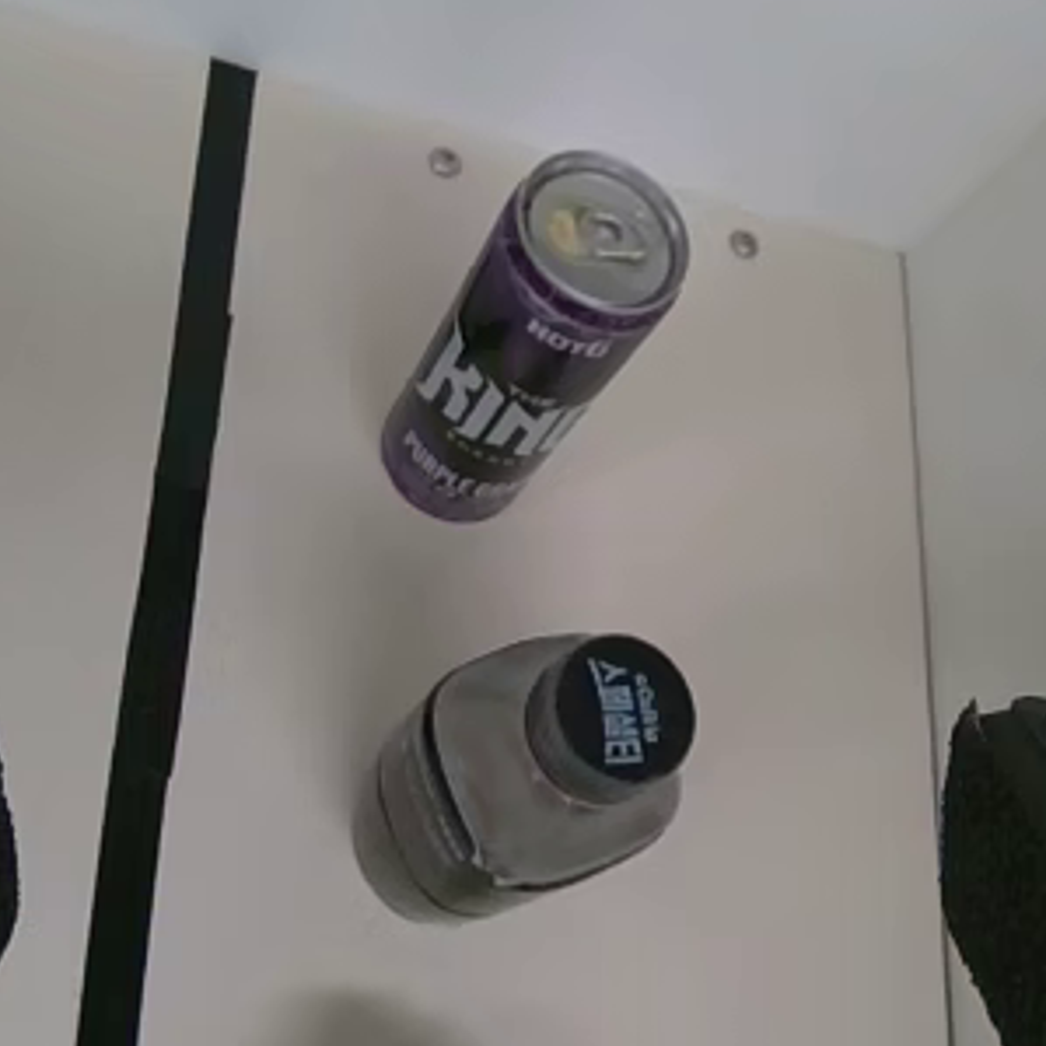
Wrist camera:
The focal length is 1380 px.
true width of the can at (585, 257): 0.05m
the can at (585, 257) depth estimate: 0.39m
